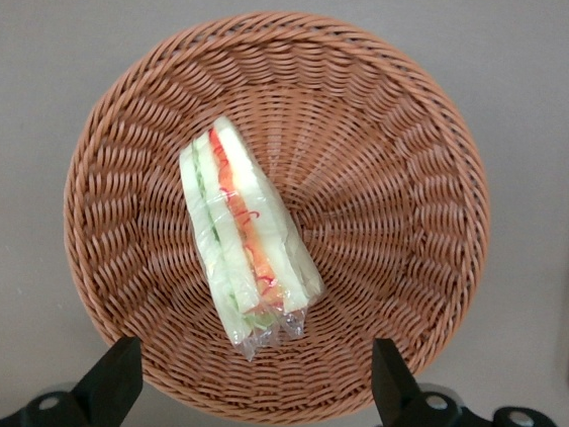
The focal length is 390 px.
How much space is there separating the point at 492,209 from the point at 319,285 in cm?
17.4

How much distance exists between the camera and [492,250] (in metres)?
0.326

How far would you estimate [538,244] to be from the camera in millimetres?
324

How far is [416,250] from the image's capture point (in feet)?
1.000

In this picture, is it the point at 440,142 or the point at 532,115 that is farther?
the point at 532,115

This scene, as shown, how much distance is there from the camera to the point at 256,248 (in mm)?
217

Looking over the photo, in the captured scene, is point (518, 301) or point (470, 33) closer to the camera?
point (470, 33)

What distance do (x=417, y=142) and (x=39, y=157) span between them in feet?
0.962

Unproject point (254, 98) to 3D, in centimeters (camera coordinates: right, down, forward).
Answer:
(-2.2, -8.4, 29.0)

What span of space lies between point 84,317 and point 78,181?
14.6cm

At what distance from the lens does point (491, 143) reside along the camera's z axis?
1.010 ft

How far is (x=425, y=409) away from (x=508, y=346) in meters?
0.300

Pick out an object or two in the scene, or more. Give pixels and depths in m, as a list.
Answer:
- basketed sandwich (246, 239): 0.222 m

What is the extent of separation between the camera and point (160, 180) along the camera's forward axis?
0.303 m

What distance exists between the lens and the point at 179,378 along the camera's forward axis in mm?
299

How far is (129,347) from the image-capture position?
0.138 metres

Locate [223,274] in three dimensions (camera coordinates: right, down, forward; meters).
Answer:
(-0.033, 0.034, 0.216)

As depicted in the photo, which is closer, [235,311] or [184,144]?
[235,311]
